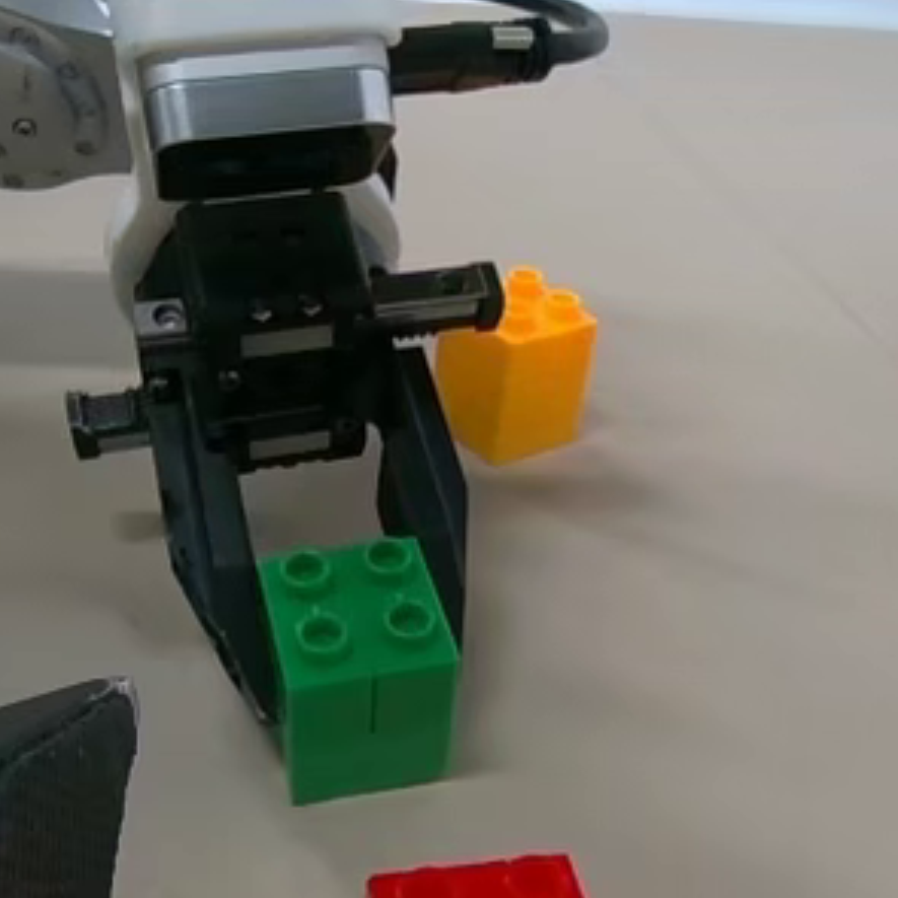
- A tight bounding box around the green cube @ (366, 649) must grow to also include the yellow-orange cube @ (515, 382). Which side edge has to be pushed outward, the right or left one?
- Right
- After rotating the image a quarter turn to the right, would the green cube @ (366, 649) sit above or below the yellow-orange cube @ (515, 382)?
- Above
